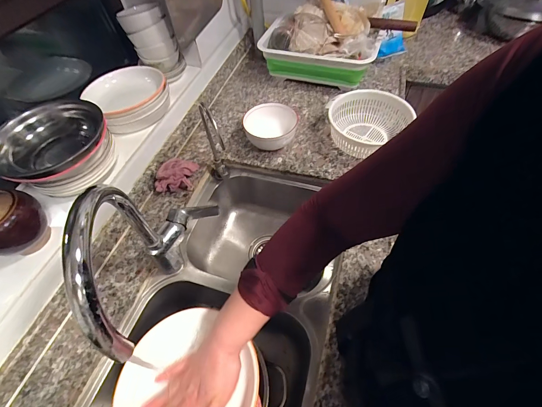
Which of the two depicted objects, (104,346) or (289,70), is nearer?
(104,346)

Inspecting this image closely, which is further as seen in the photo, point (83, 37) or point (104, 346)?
point (83, 37)

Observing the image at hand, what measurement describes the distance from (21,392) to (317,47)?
3.419 ft

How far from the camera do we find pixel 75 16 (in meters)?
0.71

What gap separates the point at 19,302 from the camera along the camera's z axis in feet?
1.54

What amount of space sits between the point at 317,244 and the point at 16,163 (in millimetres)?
572

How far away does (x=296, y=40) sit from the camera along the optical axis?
2.792 feet

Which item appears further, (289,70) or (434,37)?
(434,37)

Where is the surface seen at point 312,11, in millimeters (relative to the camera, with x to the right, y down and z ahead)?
(136, -627, 882)

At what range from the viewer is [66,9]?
700 millimetres

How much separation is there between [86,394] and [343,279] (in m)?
0.50

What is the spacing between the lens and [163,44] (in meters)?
0.70

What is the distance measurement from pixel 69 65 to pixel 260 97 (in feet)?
1.81

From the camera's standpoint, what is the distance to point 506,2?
3.344 feet

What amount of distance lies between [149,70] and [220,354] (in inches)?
27.34

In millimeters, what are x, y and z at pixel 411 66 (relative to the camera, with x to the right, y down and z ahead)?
(495, -481, 948)

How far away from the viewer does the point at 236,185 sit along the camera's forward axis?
785 mm

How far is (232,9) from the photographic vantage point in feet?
3.10

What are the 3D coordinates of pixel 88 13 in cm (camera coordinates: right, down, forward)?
(-48.1, -50.1, 71.1)

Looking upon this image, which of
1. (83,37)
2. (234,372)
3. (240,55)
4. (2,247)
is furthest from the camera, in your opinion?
(240,55)

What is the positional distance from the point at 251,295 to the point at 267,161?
17.66 inches

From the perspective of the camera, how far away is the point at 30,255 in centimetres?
49.2

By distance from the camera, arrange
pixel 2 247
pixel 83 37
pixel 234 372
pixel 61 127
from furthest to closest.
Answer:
pixel 83 37 → pixel 61 127 → pixel 2 247 → pixel 234 372
